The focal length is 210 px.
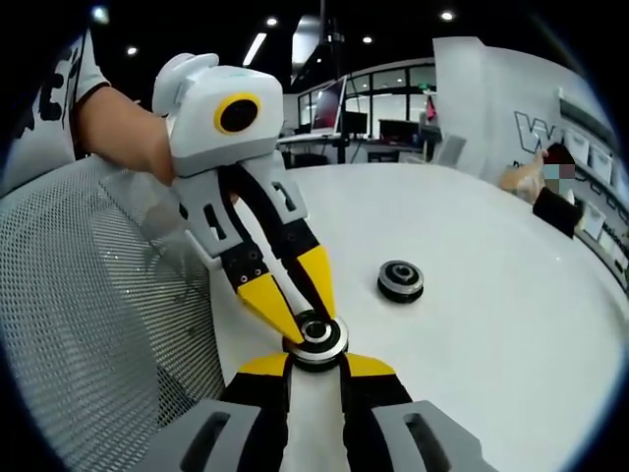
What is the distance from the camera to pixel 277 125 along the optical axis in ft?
0.37

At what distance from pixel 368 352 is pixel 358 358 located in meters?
0.04

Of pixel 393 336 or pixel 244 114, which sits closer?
pixel 244 114

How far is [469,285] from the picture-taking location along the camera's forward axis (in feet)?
0.59

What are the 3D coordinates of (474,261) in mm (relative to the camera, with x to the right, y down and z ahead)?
(210, 14, 218)

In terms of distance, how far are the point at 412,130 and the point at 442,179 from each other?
264.1 cm

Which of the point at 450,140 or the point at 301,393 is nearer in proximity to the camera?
the point at 301,393

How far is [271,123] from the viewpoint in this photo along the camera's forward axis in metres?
0.11

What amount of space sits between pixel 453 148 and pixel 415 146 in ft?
2.59

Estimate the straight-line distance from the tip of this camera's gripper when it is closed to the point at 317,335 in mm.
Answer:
9

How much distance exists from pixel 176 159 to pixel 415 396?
20.0 centimetres

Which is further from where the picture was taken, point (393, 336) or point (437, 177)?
point (437, 177)

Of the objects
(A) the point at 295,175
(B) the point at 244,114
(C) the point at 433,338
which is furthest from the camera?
(A) the point at 295,175

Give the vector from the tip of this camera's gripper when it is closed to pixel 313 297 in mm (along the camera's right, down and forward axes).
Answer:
(-6, -31, 8)

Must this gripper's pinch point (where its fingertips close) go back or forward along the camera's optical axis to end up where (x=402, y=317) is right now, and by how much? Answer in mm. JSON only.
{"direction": "forward", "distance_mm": 30}

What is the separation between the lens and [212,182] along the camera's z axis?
0.11 metres

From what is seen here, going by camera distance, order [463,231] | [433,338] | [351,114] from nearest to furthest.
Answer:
[433,338] → [463,231] → [351,114]

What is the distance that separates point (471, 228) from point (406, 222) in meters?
0.14

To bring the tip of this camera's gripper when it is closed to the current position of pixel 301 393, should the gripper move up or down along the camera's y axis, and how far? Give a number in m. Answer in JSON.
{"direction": "down", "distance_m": 0.026}

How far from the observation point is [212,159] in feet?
0.34

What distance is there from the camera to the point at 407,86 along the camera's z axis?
95.95 inches

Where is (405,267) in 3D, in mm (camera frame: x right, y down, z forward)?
(81, 16, 177)

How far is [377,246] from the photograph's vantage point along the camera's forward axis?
24.6 cm

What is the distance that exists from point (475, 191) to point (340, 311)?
0.70m

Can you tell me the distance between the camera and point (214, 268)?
109 mm

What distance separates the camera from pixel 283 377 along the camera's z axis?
0.269 ft

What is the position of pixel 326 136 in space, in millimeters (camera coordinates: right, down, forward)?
(35, -400, 648)
